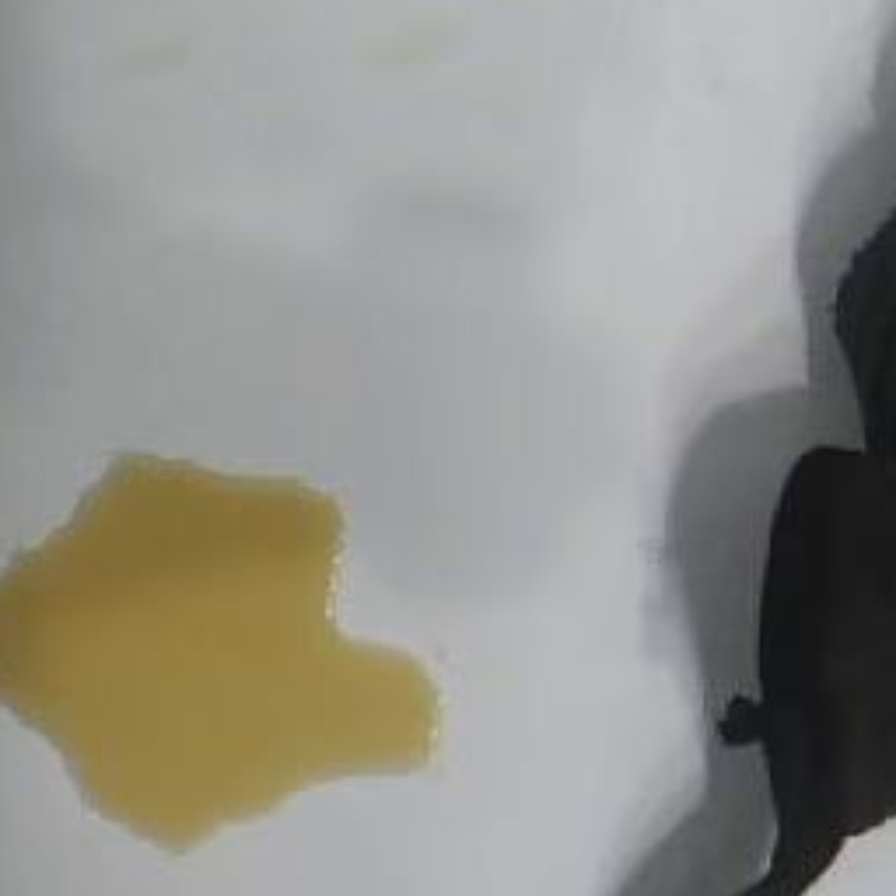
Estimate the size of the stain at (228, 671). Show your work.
True span ≈ 5.9 cm
Edge pixels: (75, 509), (330, 779)
Apparent span = sqrt((330 - 75)^2 + (779 - 509)^2) = 371 px
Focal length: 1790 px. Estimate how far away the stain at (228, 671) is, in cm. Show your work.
Depth = focal length * true span / apparent span = 1790 * 5.9 / 371 = 28.5 cm
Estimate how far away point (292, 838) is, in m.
0.282
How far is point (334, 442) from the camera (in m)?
0.277
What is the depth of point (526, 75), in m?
0.267
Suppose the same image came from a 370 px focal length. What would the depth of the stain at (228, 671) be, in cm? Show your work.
Depth = focal length * true span / apparent span = 370 * 5.9 / 371 = 5.9 cm
